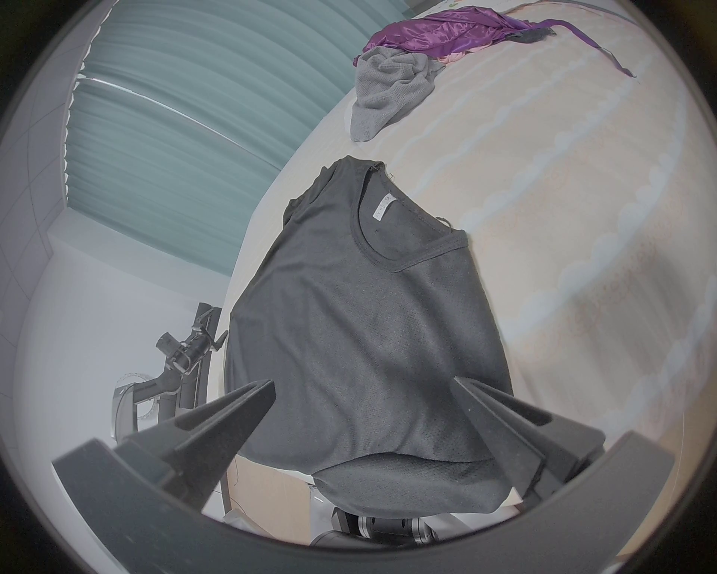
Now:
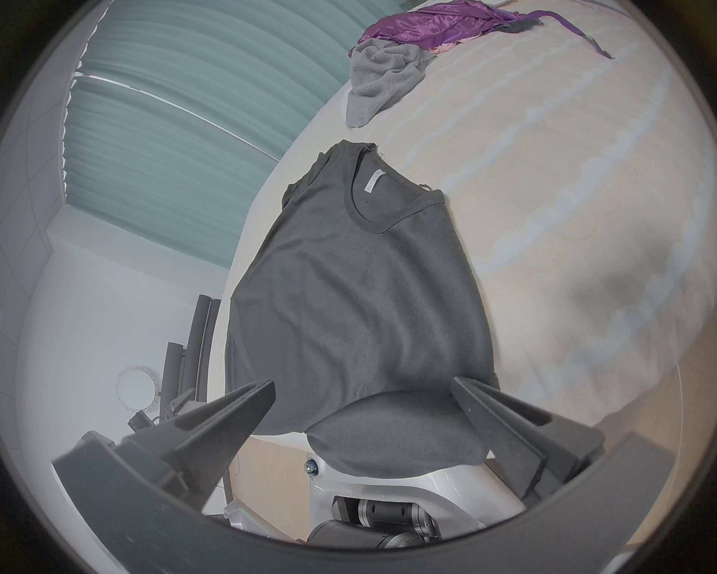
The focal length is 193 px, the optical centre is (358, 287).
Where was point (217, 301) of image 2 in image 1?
[218, 309]
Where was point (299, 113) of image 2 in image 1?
[301, 122]
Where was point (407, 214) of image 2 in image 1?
[426, 258]
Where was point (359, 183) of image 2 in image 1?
[367, 208]
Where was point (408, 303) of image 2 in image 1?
[425, 362]
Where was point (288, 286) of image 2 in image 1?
[289, 314]
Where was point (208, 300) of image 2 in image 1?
[208, 308]
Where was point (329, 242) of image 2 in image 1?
[335, 273]
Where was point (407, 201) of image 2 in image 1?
[423, 237]
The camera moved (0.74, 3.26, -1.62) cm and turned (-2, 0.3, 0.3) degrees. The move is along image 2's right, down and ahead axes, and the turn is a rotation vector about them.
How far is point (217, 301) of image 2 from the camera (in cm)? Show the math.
Match in image 1: (218, 309)
Lens distortion: too large to triangulate
Depth ≈ 203.2 cm
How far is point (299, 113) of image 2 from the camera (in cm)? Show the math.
Match in image 1: (301, 122)
Lens distortion: too large to triangulate
Depth ≈ 112.8 cm
